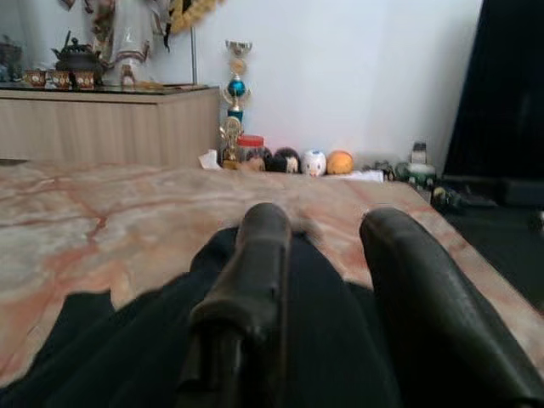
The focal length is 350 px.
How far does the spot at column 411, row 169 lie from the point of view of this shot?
approx. 130.6 centimeters
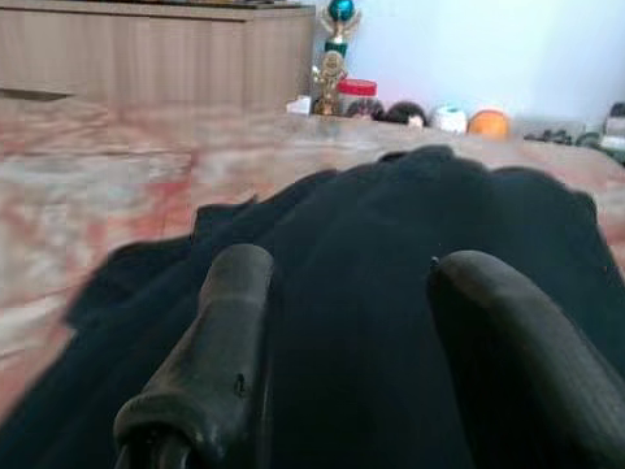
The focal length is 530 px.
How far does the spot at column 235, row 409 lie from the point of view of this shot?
approx. 5.9 centimeters
